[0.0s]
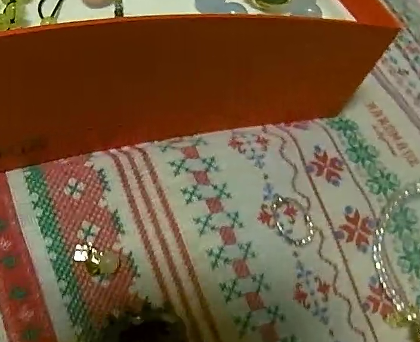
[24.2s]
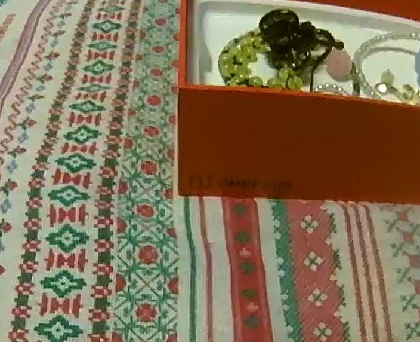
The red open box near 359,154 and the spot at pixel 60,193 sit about 12.6 centimetres from each other.
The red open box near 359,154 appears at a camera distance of 16.3 centimetres.
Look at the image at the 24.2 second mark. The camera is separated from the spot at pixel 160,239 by 16.8 centimetres.
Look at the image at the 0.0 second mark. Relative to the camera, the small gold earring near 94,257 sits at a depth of 12.4 centimetres.
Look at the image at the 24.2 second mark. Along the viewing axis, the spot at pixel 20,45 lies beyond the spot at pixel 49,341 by 10.1 centimetres.
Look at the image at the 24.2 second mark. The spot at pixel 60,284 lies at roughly 15.2 centimetres from the camera.
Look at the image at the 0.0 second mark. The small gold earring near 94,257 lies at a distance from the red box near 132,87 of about 5.3 centimetres.
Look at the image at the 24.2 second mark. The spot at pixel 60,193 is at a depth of 17.7 centimetres.
